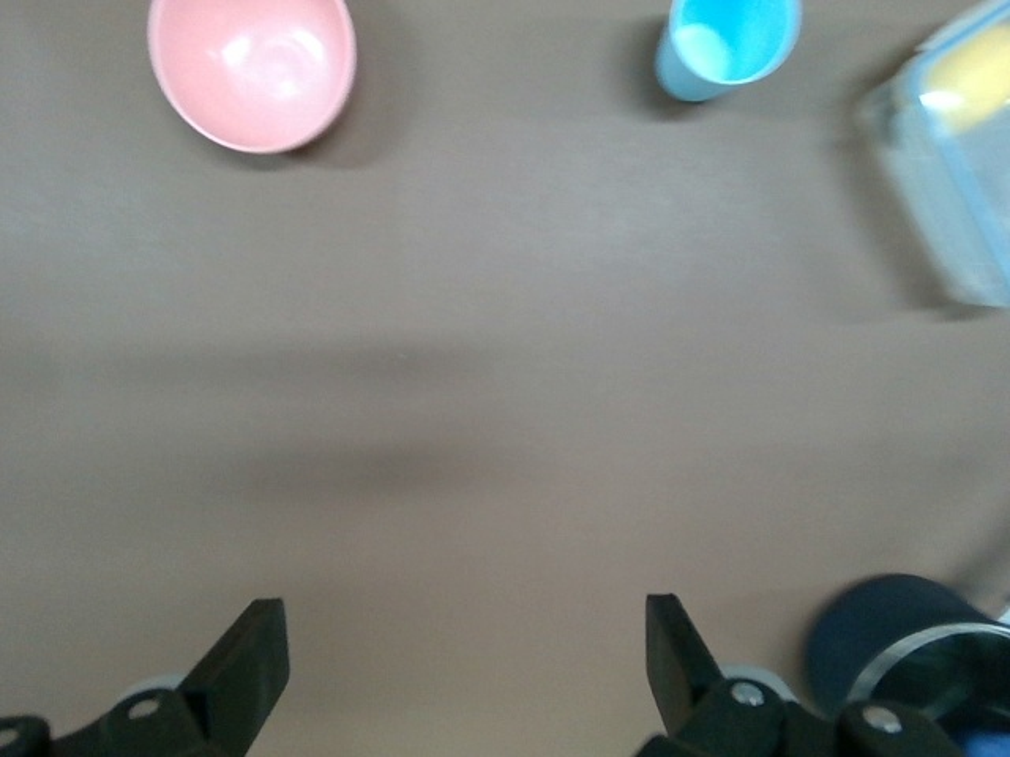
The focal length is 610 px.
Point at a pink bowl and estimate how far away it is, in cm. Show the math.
Position in the image: (258, 71)
Edge pixels: (157, 76), (352, 76)
Apparent span = 352 - 157 = 195 px
Actual span: about 12.9 cm
Distance = focal length * actual span / apparent span = 610 * 12.9 / 195 = 40.4 cm
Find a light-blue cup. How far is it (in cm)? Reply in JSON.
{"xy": [720, 46], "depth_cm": 44.6}
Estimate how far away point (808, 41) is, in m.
0.449
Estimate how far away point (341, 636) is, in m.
0.536
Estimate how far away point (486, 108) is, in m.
0.456
